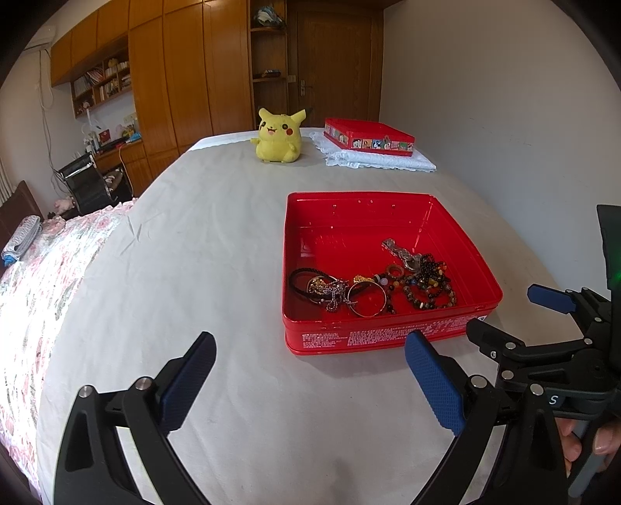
What's the distance from my viewpoint to the point at (206, 419)? In mm, please.
179 millimetres
How far is the point at (170, 194) from me, looking through this camera? In mm, please.
507 millimetres
I'm wondering how far the point at (162, 327) is from the point at (148, 327). In mm, please.
24 millimetres
I need to know if the point at (162, 327) is closer than 100 millimetres to the camera.
No
What's the depth of the point at (148, 327) in this frame? In mm, please.
248 millimetres
Tell me how far into the scene the point at (352, 112) sits, measured from the camera. In mm, please.
2245 millimetres
The point at (384, 433) or the point at (372, 93), which one's closer?
The point at (384, 433)
